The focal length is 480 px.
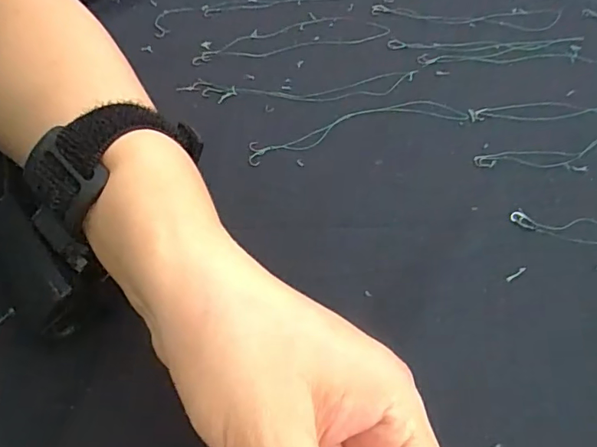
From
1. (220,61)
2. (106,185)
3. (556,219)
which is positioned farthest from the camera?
(220,61)

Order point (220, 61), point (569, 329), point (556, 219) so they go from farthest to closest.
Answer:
point (220, 61)
point (556, 219)
point (569, 329)

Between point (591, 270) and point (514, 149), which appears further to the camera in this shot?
point (514, 149)

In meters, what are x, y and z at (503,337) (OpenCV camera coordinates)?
(0.104, 0.058, 0.244)

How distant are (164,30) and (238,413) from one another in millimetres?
302

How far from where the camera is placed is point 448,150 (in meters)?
0.306

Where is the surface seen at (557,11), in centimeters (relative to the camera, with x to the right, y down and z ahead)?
(21.4, -17.6, 39.7)

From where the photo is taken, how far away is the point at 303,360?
145 millimetres

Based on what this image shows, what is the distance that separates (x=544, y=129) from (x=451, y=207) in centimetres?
10.1

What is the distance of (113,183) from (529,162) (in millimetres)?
254

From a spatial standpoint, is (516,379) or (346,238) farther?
(346,238)

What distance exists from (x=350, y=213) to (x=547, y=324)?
11.8cm

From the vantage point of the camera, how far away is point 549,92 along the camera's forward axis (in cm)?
34.1

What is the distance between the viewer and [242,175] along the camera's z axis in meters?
0.288

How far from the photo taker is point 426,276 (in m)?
0.259

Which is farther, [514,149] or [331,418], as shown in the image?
[514,149]

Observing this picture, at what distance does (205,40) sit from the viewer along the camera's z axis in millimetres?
348

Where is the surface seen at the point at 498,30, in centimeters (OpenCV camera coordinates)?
(15.9, -15.4, 38.0)

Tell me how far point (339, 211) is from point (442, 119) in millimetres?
107

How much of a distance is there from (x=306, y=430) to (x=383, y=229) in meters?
0.155

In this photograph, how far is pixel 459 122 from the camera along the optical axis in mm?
322

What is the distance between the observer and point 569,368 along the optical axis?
0.780 ft

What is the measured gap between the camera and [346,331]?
158mm
